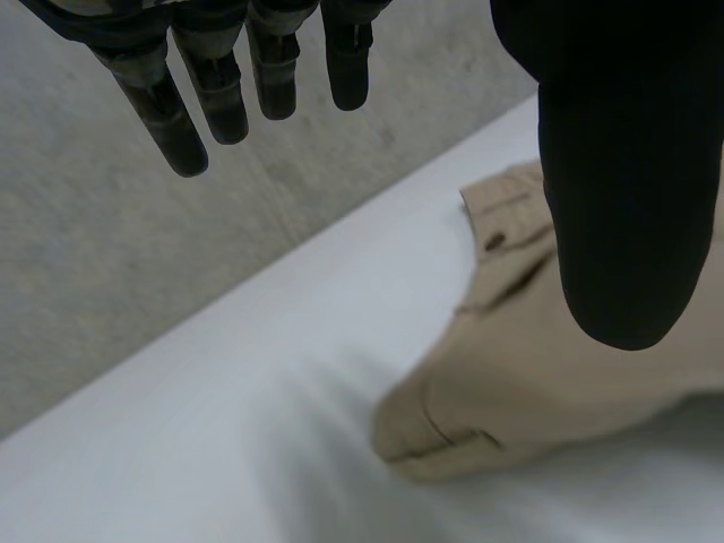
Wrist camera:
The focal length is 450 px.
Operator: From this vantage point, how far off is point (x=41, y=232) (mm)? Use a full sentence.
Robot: From the viewpoint of this photo, point (x=41, y=232) is 519mm away.
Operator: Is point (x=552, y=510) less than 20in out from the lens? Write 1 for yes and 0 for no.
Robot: 1
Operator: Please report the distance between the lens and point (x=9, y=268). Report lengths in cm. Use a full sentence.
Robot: Point (x=9, y=268) lies at roughly 51.0cm from the camera.
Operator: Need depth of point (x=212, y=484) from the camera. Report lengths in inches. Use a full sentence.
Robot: From the viewpoint of this photo, point (x=212, y=484) is 12.9in away.
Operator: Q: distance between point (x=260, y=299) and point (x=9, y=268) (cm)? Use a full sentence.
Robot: Measured in 3D, the distance from point (x=260, y=299) to point (x=9, y=268) is 28.8cm.
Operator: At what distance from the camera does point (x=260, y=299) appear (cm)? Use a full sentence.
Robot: Relative to the camera, point (x=260, y=299) sits at a depth of 55.7cm.
